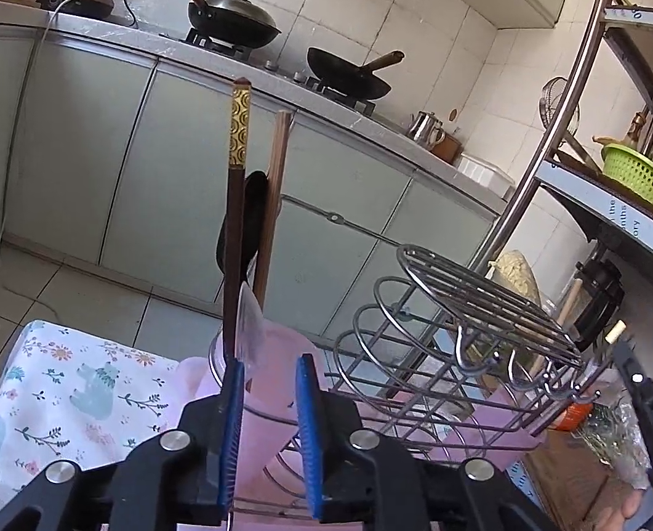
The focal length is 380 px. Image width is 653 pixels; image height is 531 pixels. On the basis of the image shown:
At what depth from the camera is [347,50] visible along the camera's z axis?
4.493ft

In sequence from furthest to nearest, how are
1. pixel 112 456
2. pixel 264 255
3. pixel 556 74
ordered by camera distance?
1. pixel 556 74
2. pixel 112 456
3. pixel 264 255

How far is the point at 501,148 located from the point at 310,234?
2.668ft

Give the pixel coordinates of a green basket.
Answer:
[640, 179]

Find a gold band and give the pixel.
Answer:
[240, 127]

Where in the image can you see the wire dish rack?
[447, 358]

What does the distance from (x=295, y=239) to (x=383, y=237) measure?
0.906ft

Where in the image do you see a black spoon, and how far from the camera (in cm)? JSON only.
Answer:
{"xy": [247, 222], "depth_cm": 16.2}

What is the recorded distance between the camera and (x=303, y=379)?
0.11m

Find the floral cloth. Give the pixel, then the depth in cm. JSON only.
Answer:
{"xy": [71, 407], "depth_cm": 23.6}

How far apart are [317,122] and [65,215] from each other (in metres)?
0.79

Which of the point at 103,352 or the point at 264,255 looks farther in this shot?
the point at 103,352

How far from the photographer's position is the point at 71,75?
737 millimetres

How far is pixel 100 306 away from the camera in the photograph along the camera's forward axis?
97.3 centimetres

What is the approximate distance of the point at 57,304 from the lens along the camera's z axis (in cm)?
87.8

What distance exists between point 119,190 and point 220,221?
308 millimetres

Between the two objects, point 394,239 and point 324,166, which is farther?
point 394,239

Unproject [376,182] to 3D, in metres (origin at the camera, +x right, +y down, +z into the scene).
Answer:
(0.151, -0.241, 1.082)

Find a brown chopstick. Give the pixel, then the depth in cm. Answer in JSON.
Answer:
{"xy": [274, 198], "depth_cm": 17.0}

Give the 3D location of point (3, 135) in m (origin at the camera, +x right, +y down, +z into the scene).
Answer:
(-0.854, -0.366, 0.700)

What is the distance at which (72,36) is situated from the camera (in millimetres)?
684

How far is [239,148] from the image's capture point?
0.453ft

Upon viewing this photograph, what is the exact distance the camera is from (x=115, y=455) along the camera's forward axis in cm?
22.9
